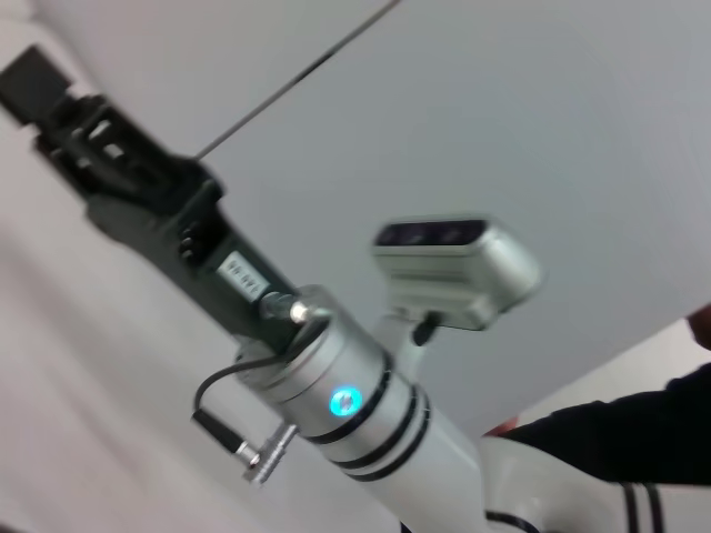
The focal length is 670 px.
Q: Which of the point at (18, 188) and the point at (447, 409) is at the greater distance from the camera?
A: point at (447, 409)
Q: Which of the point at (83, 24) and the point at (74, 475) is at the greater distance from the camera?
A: point at (83, 24)
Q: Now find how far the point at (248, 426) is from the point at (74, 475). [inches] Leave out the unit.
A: 7.3
